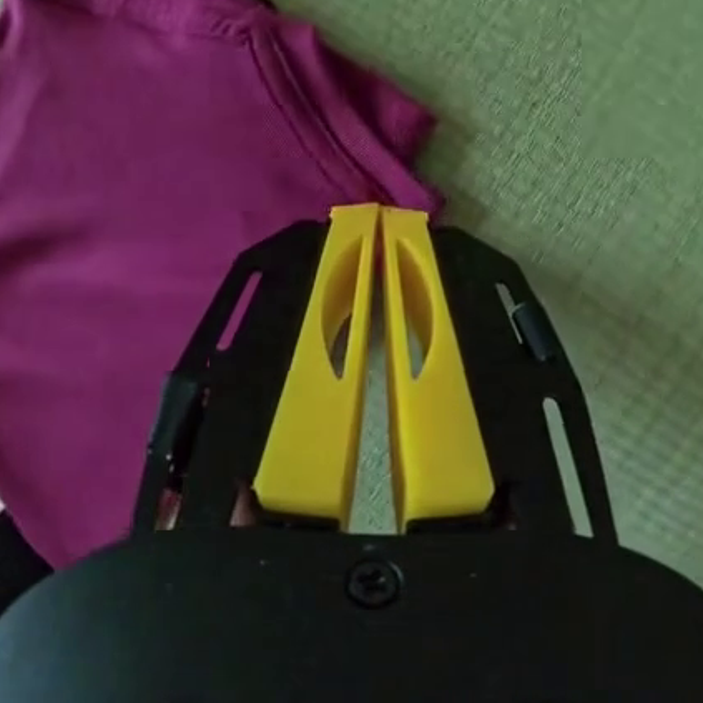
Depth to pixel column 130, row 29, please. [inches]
The depth is 9.2 in.

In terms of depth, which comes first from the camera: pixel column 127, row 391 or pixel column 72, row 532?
Pixel column 127, row 391, by the look of it.

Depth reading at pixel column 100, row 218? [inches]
The depth is 11.0 in.

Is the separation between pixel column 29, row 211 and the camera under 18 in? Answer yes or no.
Yes

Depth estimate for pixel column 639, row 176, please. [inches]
I'd say 8.2 in.

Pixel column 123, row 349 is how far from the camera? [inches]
Looks like 11.8 in.

